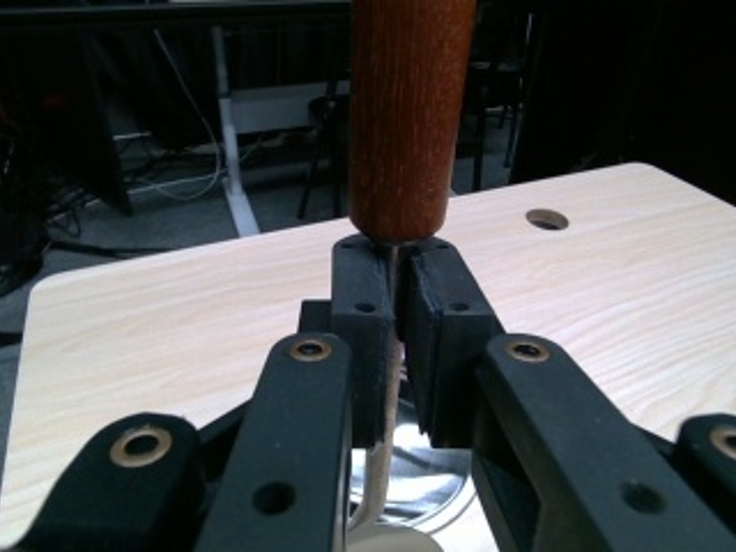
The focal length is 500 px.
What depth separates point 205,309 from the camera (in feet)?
1.480

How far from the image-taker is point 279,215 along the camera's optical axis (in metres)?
1.856

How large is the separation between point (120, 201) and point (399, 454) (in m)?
1.508

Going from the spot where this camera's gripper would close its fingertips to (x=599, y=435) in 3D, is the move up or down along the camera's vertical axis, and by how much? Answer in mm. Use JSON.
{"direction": "down", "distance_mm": 17}

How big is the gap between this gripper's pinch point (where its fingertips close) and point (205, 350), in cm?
33.6

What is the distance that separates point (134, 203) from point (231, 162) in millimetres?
415

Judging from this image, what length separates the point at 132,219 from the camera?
1766mm

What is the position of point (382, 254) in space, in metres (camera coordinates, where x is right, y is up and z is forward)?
(0.003, 0.004, 0.102)

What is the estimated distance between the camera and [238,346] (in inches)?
16.41

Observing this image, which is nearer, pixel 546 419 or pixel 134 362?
pixel 546 419

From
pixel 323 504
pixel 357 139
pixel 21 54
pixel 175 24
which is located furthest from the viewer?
pixel 21 54

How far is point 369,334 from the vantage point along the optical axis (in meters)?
0.082

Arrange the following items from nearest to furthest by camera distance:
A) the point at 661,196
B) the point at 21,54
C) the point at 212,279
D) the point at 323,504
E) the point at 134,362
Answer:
the point at 323,504 → the point at 134,362 → the point at 212,279 → the point at 661,196 → the point at 21,54

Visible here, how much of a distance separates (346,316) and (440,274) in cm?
2.1

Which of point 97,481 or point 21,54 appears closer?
point 97,481

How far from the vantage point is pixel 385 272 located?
0.326 feet

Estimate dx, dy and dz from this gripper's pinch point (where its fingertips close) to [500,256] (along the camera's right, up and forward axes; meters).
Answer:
(0.133, 0.023, 0.424)

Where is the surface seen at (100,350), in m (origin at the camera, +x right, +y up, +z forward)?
(-0.221, -0.062, 0.405)

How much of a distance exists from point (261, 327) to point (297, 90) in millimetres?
1508

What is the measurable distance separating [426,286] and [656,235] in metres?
0.589

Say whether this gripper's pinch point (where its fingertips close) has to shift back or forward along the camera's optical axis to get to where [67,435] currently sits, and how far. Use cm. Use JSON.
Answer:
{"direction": "forward", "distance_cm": 22.9}

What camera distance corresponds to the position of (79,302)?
1.480ft

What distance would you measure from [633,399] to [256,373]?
11.63 inches

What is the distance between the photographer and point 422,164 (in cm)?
9.2

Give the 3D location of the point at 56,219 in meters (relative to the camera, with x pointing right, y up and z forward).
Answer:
(-1.104, 0.200, 1.733)

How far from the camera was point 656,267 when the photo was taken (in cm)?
52.9
